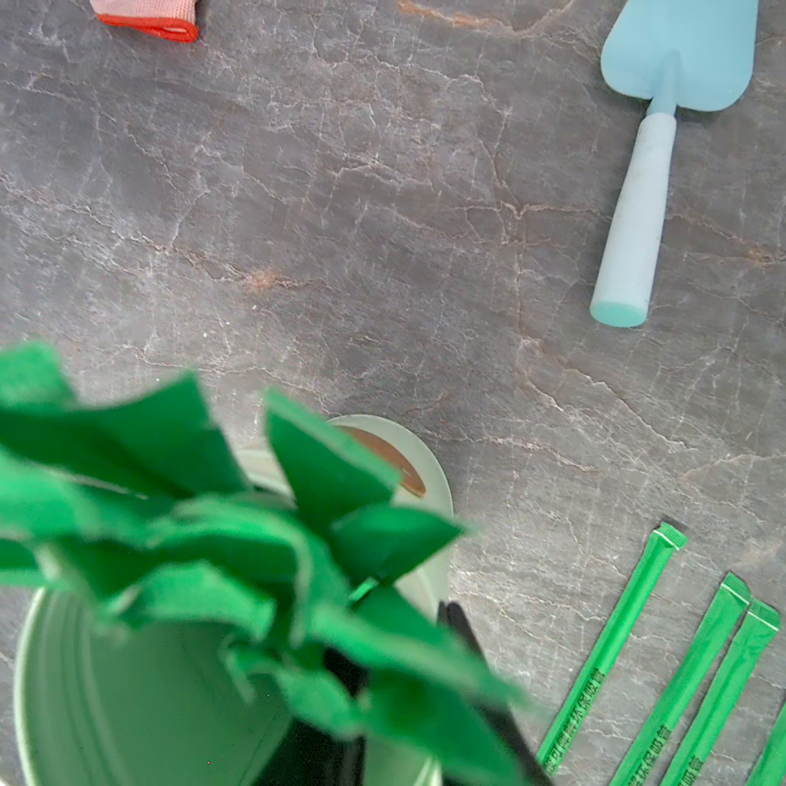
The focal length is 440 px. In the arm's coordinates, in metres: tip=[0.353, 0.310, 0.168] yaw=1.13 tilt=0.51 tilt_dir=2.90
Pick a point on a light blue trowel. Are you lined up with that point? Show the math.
Light blue trowel: at (676, 56)
Spot straight below the gripper: (429, 489)
Gap right in the image ≈ 0.127 m
Gap up in the image ≈ 0.215 m
Image right, in the arm's axes = (cos(yaw), sin(yaw)) = (cos(1.13), sin(1.13)) = (0.427, 0.904)
Image up, in the arm's axes = (-sin(yaw), cos(yaw)) = (-0.904, 0.427)
Move = gap right × image right + gap up × image up = 0.127 × (0.427, 0.904) + 0.215 × (-0.904, 0.427) = (-0.140, 0.207) m
Target = tip + move = (0.353, 0.310) + (-0.140, 0.207) = (0.213, 0.517) m
Distance to move = √((-0.140)² + 0.207²) = 0.250 m
Lined up (within 0.02 m)? 0.250 ≥ 0.02, so no
